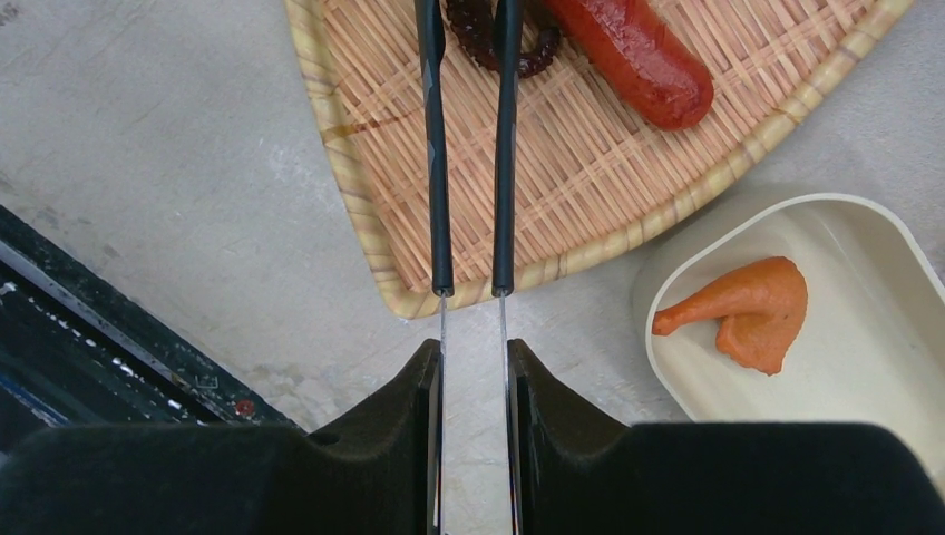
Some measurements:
Is the red sausage at pixel 658,77 to the left of the fingers?
Answer: No.
Moving 6.5 inches along the pointing direction, do the gripper's fingertips overshoot the red sausage at pixel 658,77?
Answer: Yes.
Should the wicker tray at pixel 615,177 go left or right, in this view, to end up in line with the gripper?
Answer: left
